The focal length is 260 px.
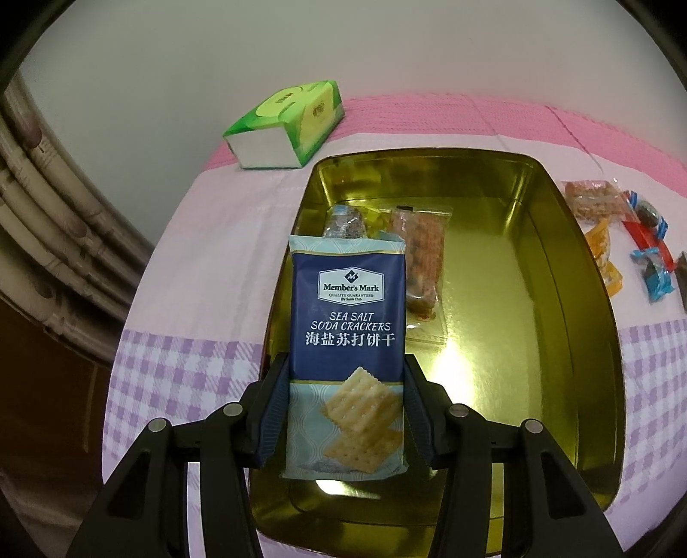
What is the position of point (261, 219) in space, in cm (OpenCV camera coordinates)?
(-7.8, -6.8, 23.4)

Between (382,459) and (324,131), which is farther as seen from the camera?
(324,131)

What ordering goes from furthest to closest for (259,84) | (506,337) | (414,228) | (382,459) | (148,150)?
(148,150) → (259,84) → (414,228) → (506,337) → (382,459)

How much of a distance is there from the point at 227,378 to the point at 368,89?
0.432 m

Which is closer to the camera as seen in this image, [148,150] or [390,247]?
[390,247]

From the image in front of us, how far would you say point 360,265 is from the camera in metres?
0.115

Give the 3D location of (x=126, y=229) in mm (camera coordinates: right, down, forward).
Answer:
(-698, -195, 614)

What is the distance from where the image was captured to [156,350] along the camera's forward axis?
18.8cm

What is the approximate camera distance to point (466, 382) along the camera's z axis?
0.434 feet

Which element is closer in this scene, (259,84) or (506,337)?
(506,337)

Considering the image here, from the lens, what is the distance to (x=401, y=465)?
9.9 cm

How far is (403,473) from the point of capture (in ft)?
0.373

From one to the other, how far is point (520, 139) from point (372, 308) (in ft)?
0.999

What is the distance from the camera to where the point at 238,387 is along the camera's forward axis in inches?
6.24

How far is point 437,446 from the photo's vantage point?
0.064 m

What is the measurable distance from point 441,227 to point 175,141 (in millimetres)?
553

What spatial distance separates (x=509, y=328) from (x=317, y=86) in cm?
33.0

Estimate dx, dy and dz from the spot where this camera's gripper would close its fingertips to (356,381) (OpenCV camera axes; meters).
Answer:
(0.005, 0.002, -0.026)

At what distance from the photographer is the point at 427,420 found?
0.244 ft

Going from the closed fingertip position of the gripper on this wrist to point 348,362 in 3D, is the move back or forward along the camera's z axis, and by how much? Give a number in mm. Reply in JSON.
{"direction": "back", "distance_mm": 25}

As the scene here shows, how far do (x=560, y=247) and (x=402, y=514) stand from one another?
19.0 centimetres

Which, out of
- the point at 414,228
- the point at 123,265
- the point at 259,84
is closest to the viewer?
the point at 414,228

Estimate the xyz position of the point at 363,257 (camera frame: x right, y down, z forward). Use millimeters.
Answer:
(8, -15, 116)

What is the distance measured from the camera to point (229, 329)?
183 mm

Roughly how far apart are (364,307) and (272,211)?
16.9 cm

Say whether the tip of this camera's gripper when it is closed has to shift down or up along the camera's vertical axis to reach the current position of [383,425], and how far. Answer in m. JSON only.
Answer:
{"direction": "down", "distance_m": 0.021}

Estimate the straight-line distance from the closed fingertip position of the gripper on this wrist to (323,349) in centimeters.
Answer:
2.7
